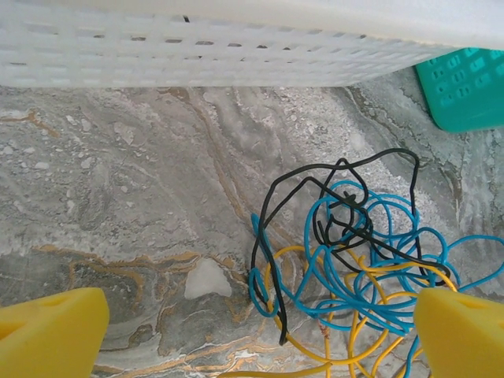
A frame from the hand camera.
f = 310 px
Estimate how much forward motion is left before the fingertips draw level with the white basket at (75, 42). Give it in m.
0.025 m
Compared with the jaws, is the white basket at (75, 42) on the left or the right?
left
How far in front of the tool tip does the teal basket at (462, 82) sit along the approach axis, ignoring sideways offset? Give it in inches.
5.7 in
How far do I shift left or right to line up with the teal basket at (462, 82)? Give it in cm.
13.4 cm to the right
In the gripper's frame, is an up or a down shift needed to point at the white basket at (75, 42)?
up
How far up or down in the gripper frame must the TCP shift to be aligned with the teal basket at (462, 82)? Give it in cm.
4.9 cm up
